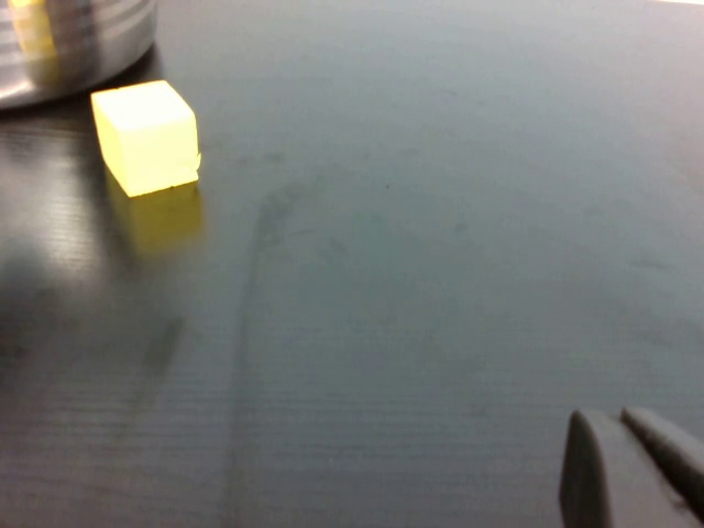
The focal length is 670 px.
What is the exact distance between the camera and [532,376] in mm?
245

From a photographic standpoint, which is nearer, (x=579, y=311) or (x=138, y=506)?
(x=138, y=506)

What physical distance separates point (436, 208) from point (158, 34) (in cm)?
22.0

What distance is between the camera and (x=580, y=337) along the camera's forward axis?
0.26 meters

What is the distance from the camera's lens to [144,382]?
0.23m

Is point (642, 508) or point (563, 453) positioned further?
point (563, 453)

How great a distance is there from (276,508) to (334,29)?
0.34 meters

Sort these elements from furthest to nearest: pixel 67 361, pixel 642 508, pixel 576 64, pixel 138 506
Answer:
pixel 576 64 → pixel 67 361 → pixel 138 506 → pixel 642 508

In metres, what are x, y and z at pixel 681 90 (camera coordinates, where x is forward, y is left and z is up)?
(0.433, -0.213, 0.121)

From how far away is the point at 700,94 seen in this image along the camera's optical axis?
1.419ft

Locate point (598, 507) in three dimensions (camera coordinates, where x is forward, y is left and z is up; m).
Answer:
(0.087, -0.032, -0.030)

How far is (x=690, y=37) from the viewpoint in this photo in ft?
1.67

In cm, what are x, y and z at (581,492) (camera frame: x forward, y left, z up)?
(9.7, -3.3, -3.1)

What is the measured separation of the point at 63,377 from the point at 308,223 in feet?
0.39

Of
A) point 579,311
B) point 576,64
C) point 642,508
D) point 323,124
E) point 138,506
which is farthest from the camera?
point 576,64

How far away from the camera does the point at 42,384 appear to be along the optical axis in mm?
223

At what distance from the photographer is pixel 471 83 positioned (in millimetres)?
412

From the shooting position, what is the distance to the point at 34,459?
203 mm

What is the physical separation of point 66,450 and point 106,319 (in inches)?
2.14

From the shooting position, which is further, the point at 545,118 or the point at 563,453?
the point at 545,118

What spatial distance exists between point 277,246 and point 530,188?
0.13 metres

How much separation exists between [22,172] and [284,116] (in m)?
0.13

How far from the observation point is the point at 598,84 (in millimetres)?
430
